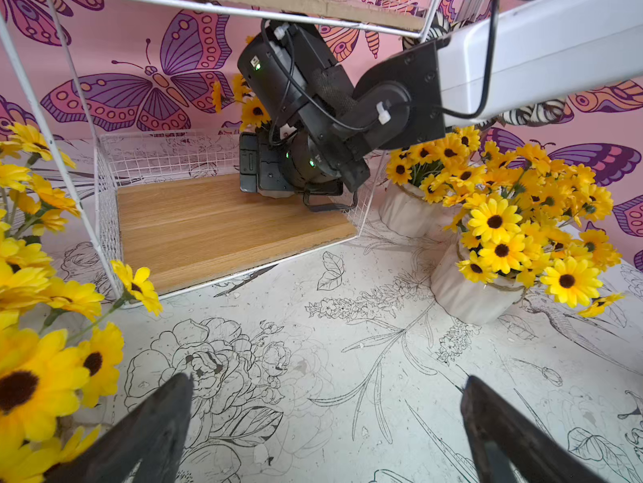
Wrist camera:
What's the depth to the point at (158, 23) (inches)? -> 17.3 in
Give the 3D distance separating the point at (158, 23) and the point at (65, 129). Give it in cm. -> 23.4 cm
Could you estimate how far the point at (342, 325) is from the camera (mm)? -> 303 mm
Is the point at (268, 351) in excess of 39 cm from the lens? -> No
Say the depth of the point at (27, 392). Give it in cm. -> 9.9 cm
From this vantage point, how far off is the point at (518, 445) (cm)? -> 7.0 cm
